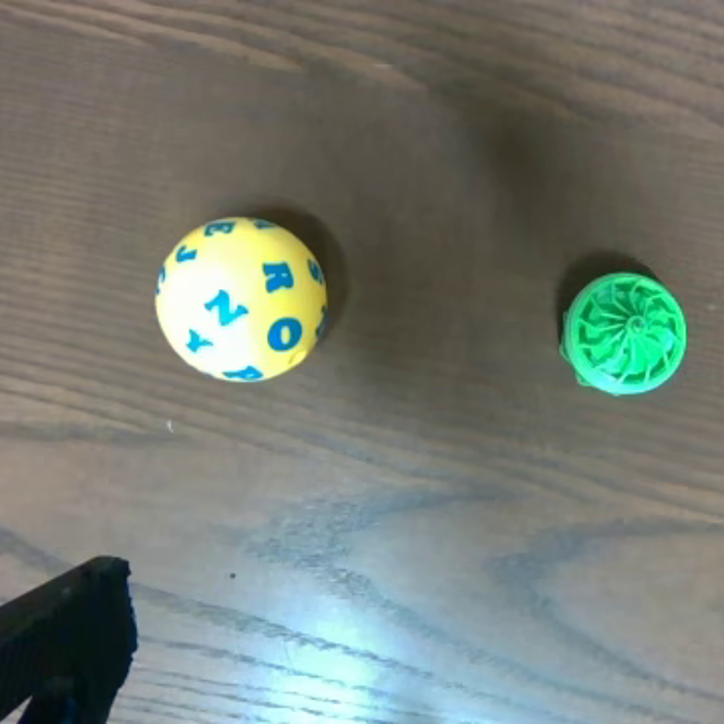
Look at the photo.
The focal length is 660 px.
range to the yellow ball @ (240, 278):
23.6 centimeters
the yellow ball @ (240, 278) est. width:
6.3 centimeters
